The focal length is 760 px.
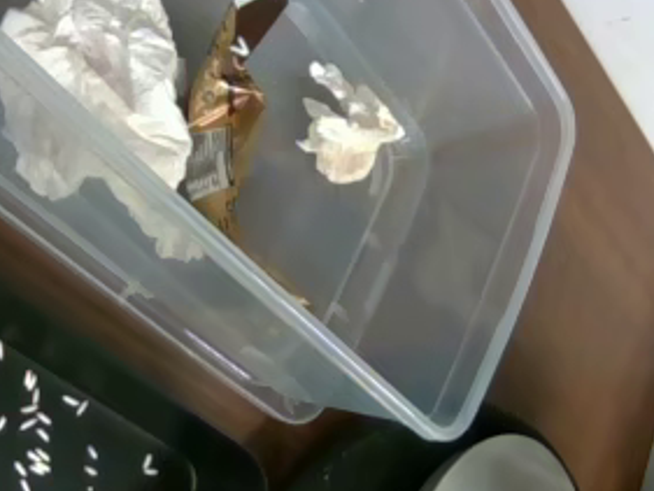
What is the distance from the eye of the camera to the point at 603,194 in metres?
0.621

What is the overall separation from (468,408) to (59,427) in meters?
0.162

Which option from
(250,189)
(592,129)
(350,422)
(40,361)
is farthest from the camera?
(592,129)

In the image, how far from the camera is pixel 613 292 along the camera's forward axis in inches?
24.30

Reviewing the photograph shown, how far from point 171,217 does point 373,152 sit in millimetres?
186

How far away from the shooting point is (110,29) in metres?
0.292

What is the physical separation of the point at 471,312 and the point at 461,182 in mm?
93

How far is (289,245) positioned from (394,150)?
0.096 meters

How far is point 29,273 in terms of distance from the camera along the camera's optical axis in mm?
289

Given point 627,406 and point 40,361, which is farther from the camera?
point 627,406

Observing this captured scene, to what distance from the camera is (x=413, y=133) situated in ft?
1.424

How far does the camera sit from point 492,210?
373 millimetres

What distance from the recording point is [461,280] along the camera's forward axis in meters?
0.355

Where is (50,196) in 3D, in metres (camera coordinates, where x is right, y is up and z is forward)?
(-0.106, 0.019, 0.285)

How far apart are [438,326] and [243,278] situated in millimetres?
132

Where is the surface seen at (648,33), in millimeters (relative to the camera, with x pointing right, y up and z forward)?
(239, 157, 595)

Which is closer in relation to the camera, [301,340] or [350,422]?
[301,340]

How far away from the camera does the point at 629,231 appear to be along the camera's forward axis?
64.4 cm

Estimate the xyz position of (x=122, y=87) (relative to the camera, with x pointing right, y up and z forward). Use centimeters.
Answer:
(-7.7, 5.9, 28.6)

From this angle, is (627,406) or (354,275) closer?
(354,275)

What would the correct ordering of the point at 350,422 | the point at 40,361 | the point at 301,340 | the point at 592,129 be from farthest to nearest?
the point at 592,129 > the point at 350,422 > the point at 40,361 > the point at 301,340

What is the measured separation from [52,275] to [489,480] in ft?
1.011

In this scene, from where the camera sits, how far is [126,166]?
0.702ft
